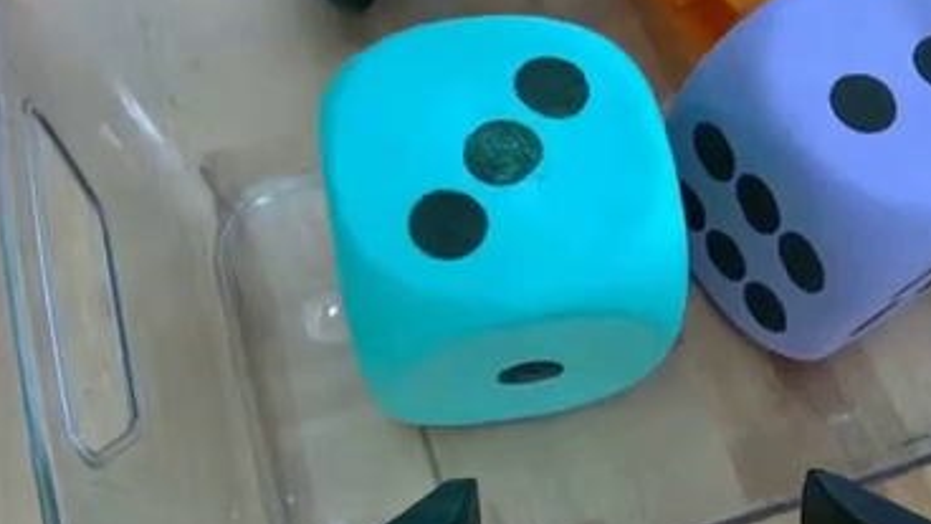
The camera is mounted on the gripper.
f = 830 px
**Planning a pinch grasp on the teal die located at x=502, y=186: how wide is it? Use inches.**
3.0 inches.

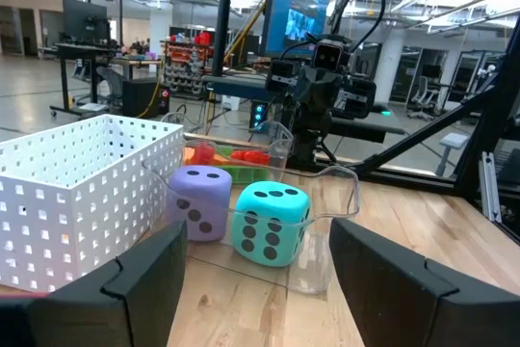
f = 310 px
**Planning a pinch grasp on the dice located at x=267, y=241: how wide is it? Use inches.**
3.3 inches.

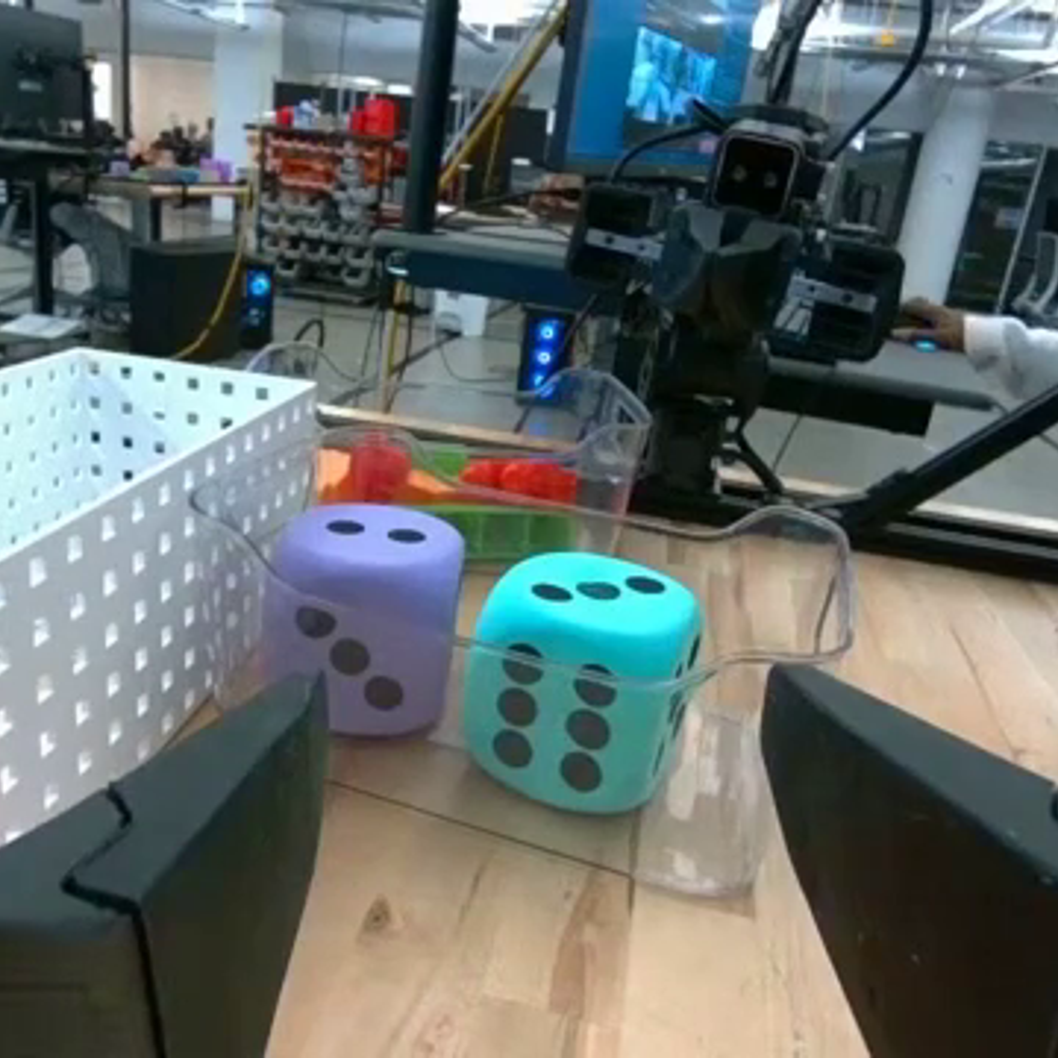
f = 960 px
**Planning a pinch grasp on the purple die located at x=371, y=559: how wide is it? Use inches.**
3.2 inches.

